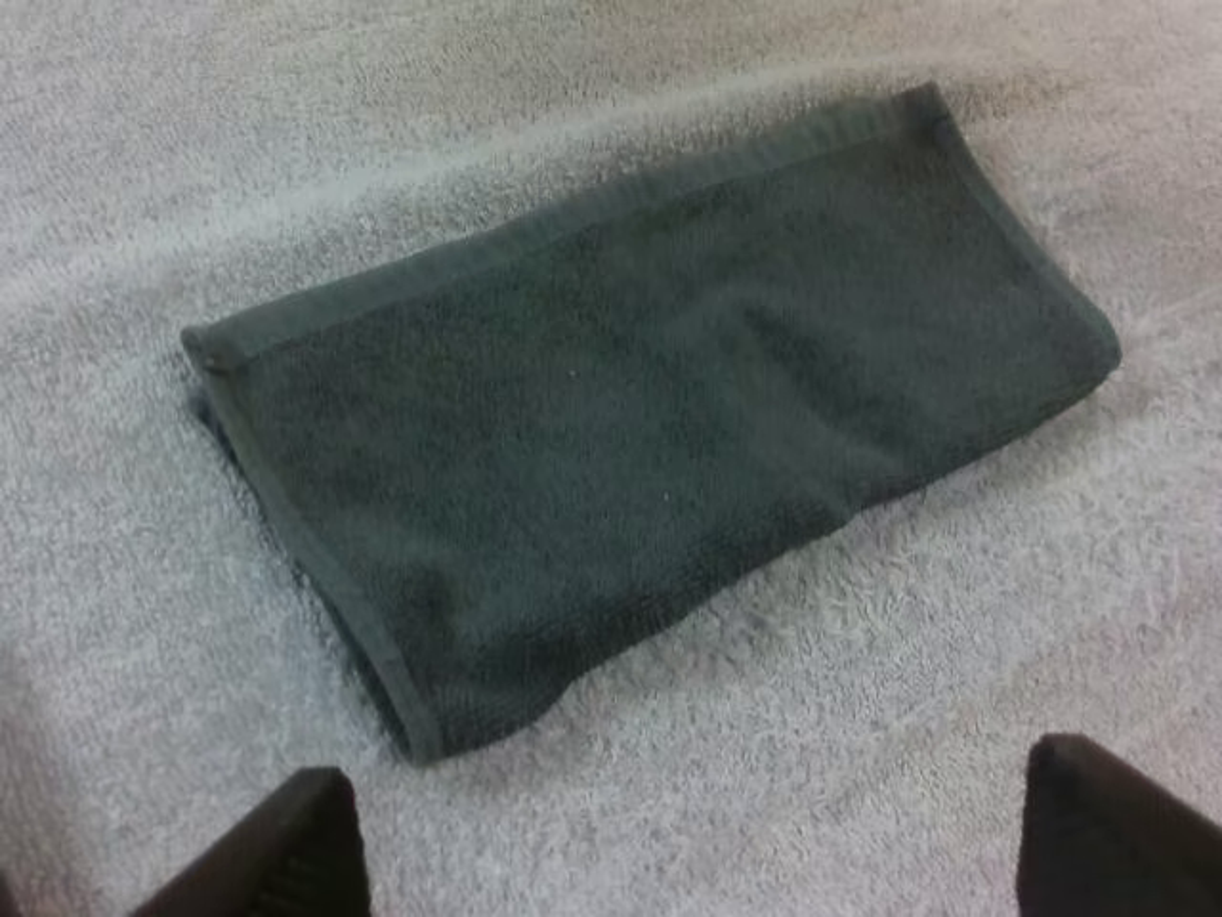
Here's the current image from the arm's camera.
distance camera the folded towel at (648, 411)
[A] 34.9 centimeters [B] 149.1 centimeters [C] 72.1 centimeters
A
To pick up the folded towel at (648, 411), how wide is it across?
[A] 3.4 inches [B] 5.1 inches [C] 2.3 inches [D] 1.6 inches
B
